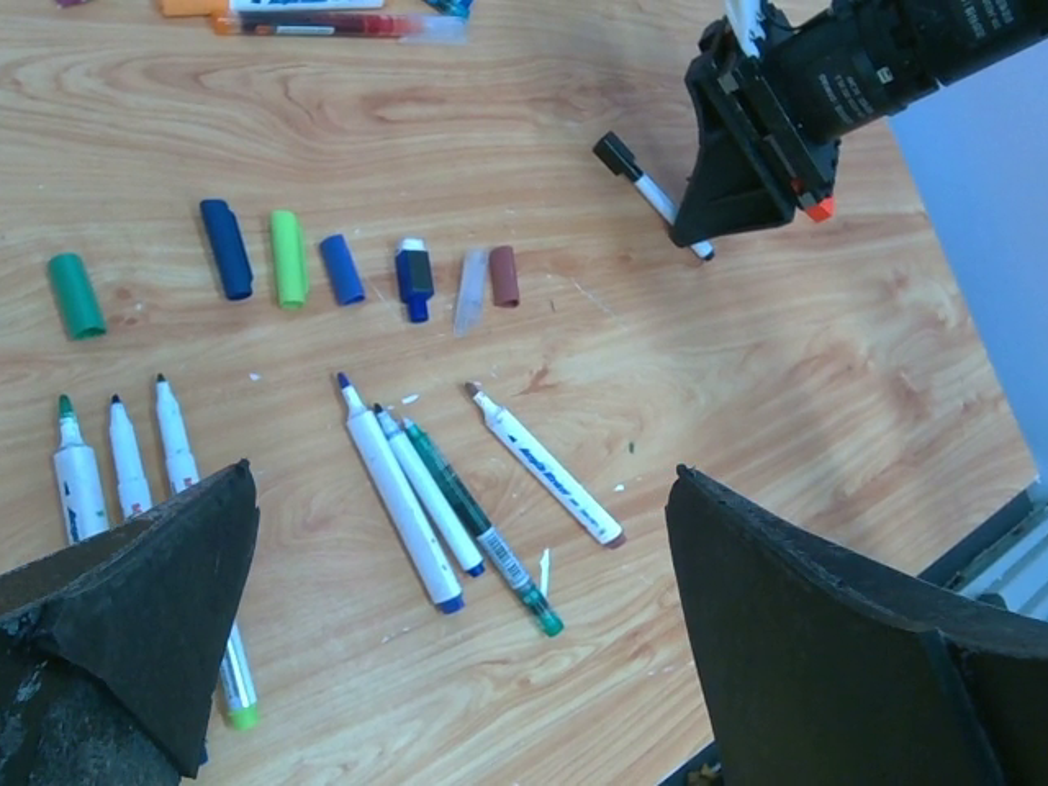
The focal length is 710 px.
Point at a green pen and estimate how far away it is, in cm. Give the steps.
Position in the image: (478, 524)
Edges: (402, 421), (557, 633)
Span in the image = √((557 - 402)² + (633 - 421)²) = 263 px
Real span ≈ 12.0 cm
Depth = focal length · real span / span in the image = 710 · 12.0 / 263 = 32.4 cm
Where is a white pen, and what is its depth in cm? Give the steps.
Position in the image: (506, 429)
Edges: (466, 387), (619, 544)
Span in the image = √((619 - 466)² + (544 - 387)²) = 219 px
Real span ≈ 11.0 cm
Depth = focal length · real span / span in the image = 710 · 11.0 / 219 = 35.7 cm
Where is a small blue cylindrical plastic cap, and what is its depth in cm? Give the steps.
Position in the image: (347, 287)
Edges: (330, 236), (353, 303)
Span in the image = √((353 - 330)² + (303 - 236)²) = 71 px
Real span ≈ 3.2 cm
Depth = focal length · real span / span in the image = 710 · 3.2 / 71 = 32.0 cm
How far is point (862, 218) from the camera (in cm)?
58.5
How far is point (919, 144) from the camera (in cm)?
67.3
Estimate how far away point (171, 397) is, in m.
0.265
